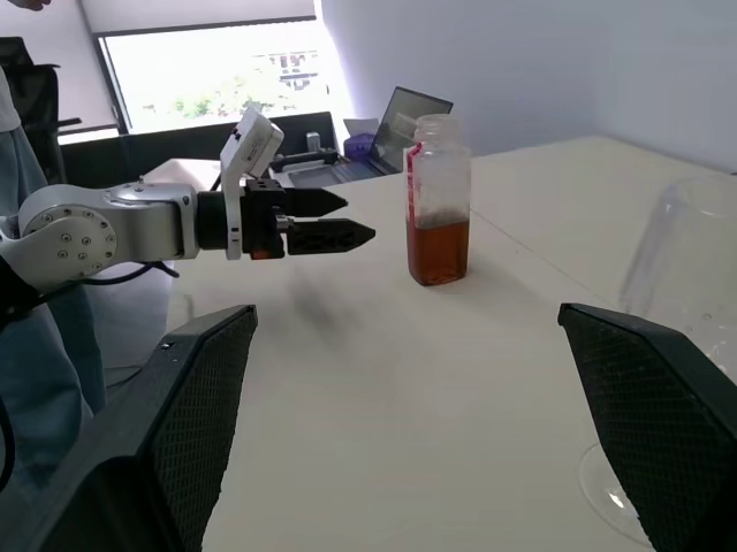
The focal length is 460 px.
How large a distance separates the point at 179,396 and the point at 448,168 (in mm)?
363

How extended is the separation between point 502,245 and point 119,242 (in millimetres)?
374

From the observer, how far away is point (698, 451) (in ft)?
0.202

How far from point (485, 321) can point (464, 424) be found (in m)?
0.117

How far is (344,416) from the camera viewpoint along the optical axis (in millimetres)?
314

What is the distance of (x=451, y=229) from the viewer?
418 millimetres

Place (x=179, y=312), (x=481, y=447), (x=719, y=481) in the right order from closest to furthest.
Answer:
(x=719, y=481) → (x=481, y=447) → (x=179, y=312)

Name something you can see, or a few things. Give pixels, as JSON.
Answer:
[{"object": "laptop", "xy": [405, 112]}]

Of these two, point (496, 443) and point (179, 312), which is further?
point (179, 312)

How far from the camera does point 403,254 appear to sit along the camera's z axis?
49.8cm

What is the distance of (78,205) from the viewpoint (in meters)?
0.311

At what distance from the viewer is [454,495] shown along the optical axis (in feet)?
0.841

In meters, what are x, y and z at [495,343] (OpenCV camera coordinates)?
(0.109, 0.052, 0.364)

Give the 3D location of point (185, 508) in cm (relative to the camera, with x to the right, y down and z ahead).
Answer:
(-2.5, 3.3, 6.5)

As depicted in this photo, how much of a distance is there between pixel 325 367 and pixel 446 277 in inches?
6.19

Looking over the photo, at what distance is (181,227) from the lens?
35.2 centimetres

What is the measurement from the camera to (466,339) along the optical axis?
1.219ft

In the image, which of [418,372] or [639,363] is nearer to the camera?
[639,363]
